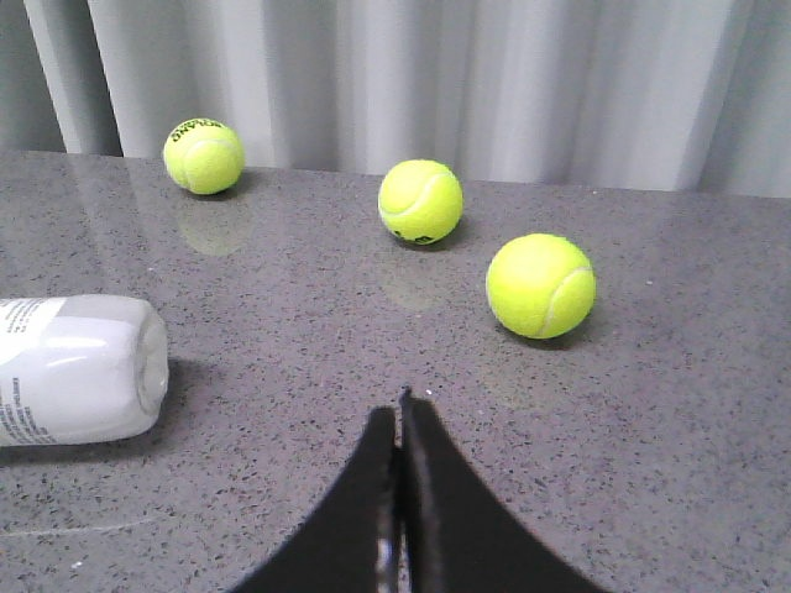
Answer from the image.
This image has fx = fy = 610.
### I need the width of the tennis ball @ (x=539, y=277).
I'd say 2.6 in.

